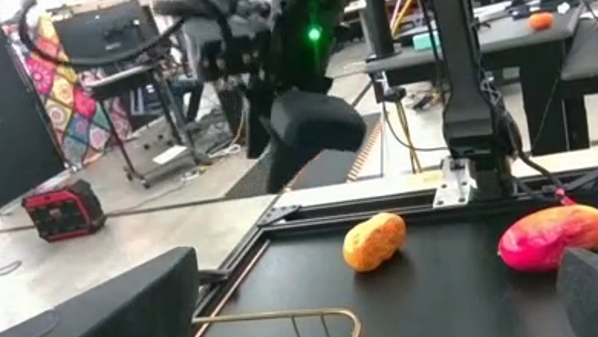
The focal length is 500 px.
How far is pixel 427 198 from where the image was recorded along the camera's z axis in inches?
29.12

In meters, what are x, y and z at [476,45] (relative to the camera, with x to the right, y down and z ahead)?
(0.213, -0.147, 0.581)

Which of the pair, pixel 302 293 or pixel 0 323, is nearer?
pixel 302 293

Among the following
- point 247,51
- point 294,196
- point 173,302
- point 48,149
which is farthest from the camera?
point 48,149

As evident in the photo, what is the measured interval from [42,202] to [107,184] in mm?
1026

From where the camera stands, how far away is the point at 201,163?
4.43 m

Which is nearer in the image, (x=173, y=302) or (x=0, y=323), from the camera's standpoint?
(x=173, y=302)

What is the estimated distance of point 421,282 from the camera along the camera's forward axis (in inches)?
22.46

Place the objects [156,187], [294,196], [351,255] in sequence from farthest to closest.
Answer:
[156,187], [294,196], [351,255]

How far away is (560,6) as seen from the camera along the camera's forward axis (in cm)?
107.4

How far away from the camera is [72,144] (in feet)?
16.89

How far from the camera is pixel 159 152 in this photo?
4.75 metres

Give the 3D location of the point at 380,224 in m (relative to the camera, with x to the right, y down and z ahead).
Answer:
(0.106, 0.073, 0.637)

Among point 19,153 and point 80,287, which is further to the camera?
point 19,153

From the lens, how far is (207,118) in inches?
186.18

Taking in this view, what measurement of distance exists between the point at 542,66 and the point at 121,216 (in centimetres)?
344.7

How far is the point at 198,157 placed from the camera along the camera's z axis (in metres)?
4.40

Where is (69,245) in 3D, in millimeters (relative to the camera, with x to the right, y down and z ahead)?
(-1611, 549, 3604)

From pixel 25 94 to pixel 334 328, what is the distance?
517.3 cm

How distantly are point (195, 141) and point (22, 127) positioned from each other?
67.34 inches

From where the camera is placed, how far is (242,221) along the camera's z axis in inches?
121.15

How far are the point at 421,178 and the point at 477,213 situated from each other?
6.16 inches

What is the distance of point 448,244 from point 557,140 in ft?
1.76
